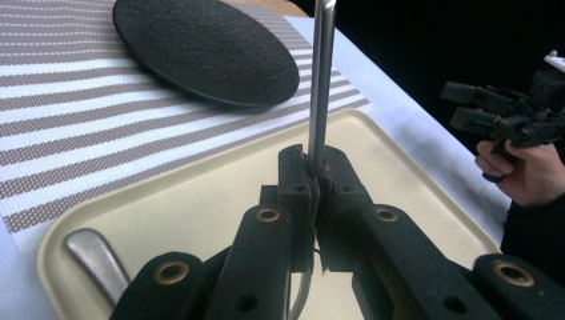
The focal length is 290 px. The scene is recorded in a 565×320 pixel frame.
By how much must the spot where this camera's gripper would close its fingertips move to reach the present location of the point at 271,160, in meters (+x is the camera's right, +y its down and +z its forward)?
(-0.021, -0.007, 0.164)

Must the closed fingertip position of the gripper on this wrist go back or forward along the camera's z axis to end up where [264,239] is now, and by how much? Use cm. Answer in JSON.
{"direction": "back", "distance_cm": 5.0}

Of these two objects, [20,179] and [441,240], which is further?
[441,240]

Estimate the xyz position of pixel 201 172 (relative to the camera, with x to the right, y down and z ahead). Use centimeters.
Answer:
(-6.4, 1.0, 23.0)

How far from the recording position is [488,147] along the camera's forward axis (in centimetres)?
38.7

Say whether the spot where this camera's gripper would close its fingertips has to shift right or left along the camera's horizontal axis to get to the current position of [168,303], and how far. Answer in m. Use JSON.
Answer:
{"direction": "left", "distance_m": 0.029}

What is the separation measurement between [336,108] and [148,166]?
0.269m

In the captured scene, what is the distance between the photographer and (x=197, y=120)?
271mm

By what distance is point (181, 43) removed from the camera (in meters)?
0.319

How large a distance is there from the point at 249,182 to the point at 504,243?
38.8cm

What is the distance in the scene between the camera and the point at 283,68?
0.370 m

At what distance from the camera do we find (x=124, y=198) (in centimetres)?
18.7

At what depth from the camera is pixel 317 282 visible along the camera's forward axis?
22.1cm

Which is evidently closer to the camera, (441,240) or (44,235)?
(44,235)

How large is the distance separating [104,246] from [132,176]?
2.21 inches

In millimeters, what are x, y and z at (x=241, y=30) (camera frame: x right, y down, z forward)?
(-55, -176, 389)

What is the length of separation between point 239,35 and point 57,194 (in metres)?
0.289

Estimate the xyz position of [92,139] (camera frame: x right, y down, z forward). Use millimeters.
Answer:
(-140, -16, 211)

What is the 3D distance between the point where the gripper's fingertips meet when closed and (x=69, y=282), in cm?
13.9

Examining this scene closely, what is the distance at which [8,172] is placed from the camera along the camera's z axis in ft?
0.567

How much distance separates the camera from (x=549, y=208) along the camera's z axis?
0.361 meters

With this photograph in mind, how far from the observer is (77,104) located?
223 millimetres

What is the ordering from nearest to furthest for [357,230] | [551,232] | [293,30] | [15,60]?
[357,230] → [15,60] → [551,232] → [293,30]

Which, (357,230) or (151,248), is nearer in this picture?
(357,230)

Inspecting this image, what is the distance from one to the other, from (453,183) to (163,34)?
1.428 ft

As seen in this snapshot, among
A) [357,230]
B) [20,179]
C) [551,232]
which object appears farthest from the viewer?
[551,232]

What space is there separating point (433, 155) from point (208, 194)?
37.7 cm
